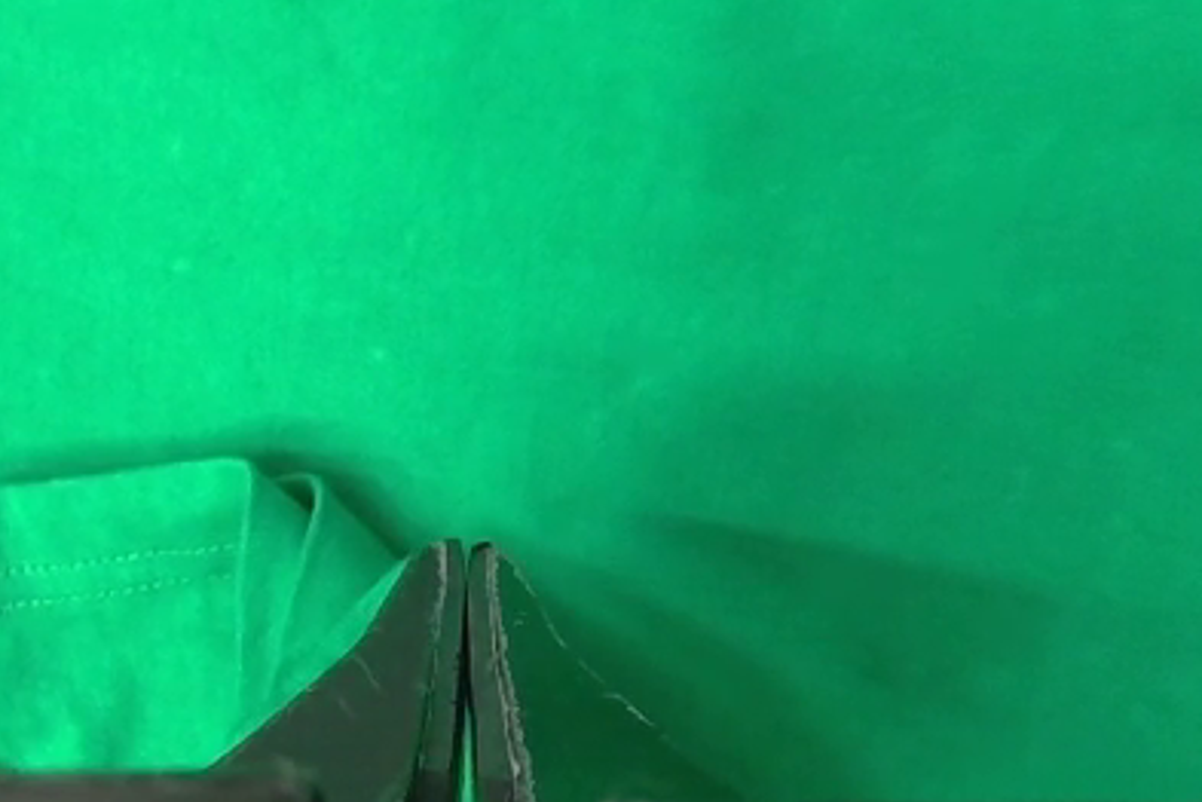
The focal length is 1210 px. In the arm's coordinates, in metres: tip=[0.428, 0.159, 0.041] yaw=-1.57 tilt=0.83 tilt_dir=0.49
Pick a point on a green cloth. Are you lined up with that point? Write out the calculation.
Green cloth: at (790, 154)
Spot straight below the gripper: (548, 532)
Offset right in the image ≈ 0.033 m
Offset up in the image ≈ 0.051 m
Image right, in the arm's axes = (cos(yaw), sin(yaw)) = (cos(-1.57), sin(-1.57)) = (0.001, -1.000)
Image up, in the arm's axes = (-sin(yaw), cos(yaw)) = (1.000, 0.001)
Move = offset right × image right + offset up × image up = 0.033 × (0.001, -1.000) + 0.051 × (1.000, 0.001) = (0.051, -0.033) m
Target = tip + move = (0.428, 0.159) + (0.051, -0.033) = (0.479, 0.126) m
Distance to move = √(0.051² + (-0.033)²) = 0.061 m
Lined up (within 0.02 m)? 0.061 ≥ 0.02, so no
